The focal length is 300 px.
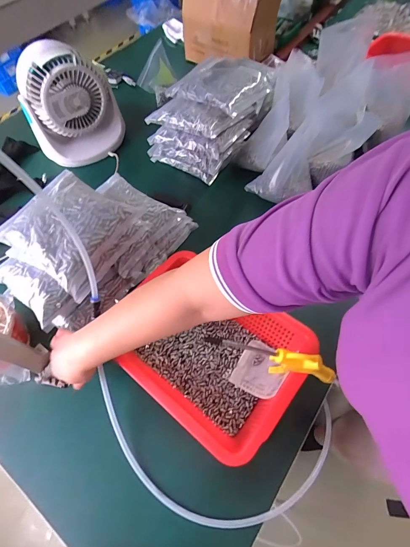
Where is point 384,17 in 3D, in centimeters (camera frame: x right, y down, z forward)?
(64.9, -92.1, 106.9)

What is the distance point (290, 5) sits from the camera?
4.175 ft

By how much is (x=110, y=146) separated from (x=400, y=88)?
0.77 meters

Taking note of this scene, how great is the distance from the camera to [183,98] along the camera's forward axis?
738 millimetres

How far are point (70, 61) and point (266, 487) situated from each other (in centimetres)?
98.0

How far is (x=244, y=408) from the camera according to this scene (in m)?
0.49

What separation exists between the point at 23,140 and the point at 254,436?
1.03 m

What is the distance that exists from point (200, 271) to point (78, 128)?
723 millimetres

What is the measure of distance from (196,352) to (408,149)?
42.0 cm

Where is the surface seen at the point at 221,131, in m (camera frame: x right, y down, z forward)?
(0.040, -0.337, 0.705)

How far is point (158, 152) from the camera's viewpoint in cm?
80.5

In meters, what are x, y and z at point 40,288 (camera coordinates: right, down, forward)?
(-0.289, 0.027, 0.520)

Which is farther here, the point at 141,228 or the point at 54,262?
the point at 141,228

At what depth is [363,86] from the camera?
2.151 feet

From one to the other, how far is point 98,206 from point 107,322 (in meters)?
0.24

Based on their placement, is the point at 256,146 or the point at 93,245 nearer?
the point at 93,245

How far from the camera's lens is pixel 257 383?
50.4 centimetres

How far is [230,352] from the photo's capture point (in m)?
0.53

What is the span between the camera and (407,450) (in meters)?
0.26

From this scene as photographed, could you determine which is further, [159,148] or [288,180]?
[159,148]

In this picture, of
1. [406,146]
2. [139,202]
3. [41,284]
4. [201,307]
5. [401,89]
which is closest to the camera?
[406,146]

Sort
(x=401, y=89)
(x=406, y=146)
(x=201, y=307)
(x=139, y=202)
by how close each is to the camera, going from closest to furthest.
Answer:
(x=406, y=146)
(x=201, y=307)
(x=139, y=202)
(x=401, y=89)

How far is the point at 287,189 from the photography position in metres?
0.68
